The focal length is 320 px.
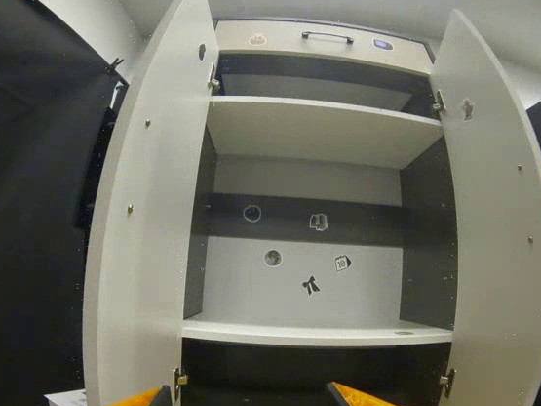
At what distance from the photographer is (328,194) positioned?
0.750 meters

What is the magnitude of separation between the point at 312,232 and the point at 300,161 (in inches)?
7.83

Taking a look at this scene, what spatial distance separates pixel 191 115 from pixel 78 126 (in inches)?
30.40

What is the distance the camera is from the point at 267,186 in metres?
0.746

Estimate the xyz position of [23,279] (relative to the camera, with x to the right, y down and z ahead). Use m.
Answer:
(-0.684, 0.206, 0.651)

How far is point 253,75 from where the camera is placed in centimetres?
66.0

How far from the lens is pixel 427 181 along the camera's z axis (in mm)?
620

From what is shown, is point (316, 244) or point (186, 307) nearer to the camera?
point (186, 307)

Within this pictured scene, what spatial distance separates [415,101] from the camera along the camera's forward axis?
0.656 m

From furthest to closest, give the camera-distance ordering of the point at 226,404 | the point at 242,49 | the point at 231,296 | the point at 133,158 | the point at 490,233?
the point at 231,296 > the point at 242,49 > the point at 226,404 > the point at 490,233 > the point at 133,158

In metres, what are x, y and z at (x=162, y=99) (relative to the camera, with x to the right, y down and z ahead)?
(-0.104, -0.120, 0.285)

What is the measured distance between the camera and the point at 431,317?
0.522 meters

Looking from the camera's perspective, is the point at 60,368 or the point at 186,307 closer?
the point at 186,307

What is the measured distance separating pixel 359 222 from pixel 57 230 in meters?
0.870

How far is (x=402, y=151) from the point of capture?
67.5cm

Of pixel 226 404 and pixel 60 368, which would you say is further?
pixel 60 368

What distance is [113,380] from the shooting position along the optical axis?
6.99 inches

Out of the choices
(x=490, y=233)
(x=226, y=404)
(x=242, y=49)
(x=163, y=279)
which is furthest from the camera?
(x=242, y=49)

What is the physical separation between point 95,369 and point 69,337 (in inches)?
34.86

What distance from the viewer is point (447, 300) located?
47.2 cm

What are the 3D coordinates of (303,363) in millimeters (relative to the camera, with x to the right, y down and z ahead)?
(79, 406, 624)

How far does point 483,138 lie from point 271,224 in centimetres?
49.5

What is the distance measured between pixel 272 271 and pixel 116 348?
517mm
